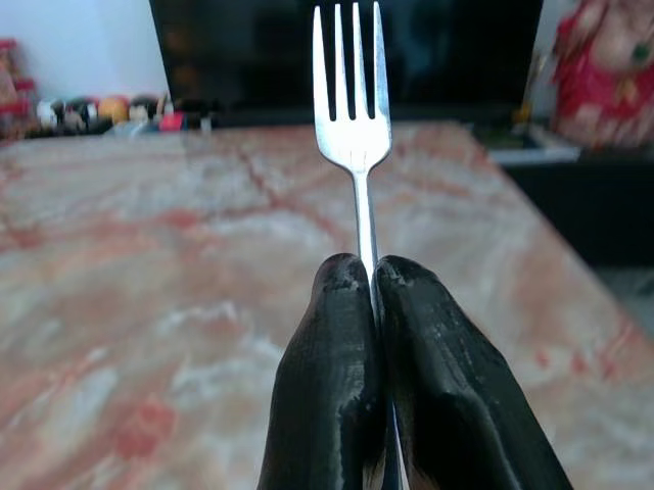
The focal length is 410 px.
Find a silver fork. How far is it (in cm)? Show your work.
Location: (355, 143)
Edges: (326, 157), (389, 153)
Size in the image = √((389 − 326)² + (157 − 153)²) = 63 px
True size ≈ 1.9 cm
Distance = focal length × true size / size in the image = 410 × 1.9 / 63 = 12.4 cm
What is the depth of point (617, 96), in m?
1.05
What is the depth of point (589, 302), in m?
0.33
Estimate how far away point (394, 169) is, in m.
0.58
